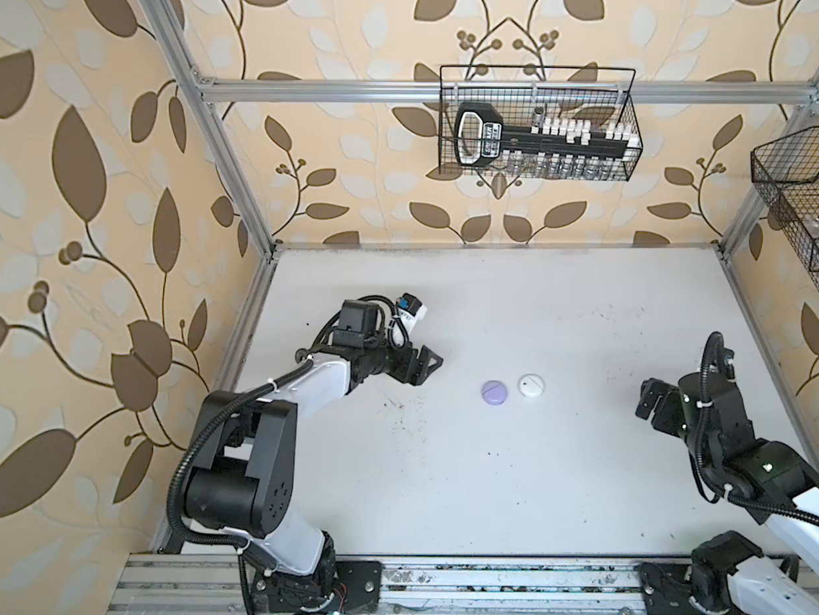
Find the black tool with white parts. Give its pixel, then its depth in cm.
(482, 135), 84.7 cm
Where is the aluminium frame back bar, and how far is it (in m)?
(206, 90), 0.932 m
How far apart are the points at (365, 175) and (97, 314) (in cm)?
58.3
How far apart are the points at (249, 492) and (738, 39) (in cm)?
103.9
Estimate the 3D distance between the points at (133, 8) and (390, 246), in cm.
66.6
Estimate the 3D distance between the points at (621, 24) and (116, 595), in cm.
125.3
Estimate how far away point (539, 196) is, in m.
1.14
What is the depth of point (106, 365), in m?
0.73
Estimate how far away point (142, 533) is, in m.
0.82
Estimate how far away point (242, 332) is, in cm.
112.1
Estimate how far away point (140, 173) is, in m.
0.81
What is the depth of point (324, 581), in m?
0.67
